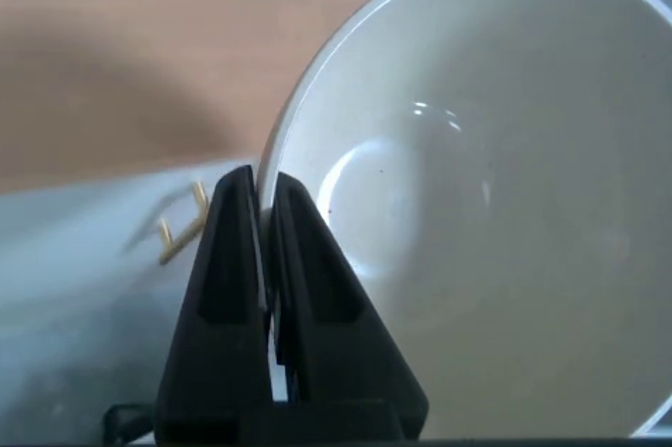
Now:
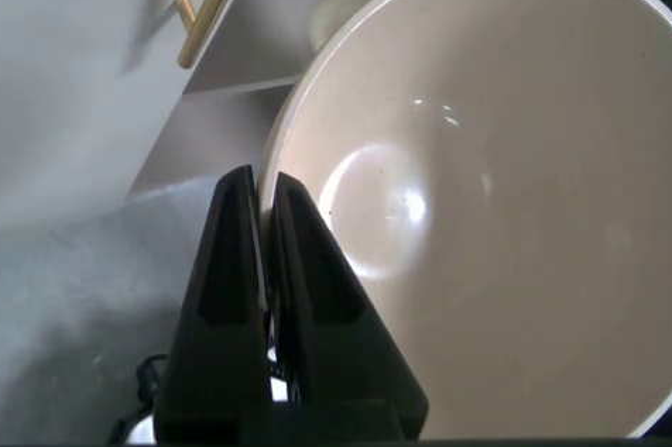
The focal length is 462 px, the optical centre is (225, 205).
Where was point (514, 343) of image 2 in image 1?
out of view
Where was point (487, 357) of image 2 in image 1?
out of view
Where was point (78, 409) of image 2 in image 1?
out of view
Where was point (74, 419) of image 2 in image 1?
out of view
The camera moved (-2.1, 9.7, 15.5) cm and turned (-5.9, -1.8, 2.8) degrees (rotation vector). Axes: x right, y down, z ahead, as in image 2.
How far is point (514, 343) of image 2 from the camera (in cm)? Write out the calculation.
Same point in image 1: out of view, so can't triangulate
Estimated depth ≈ 17.1 cm
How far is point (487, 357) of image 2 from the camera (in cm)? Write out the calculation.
Same point in image 1: out of view, so can't triangulate
Estimated depth ≈ 17.2 cm
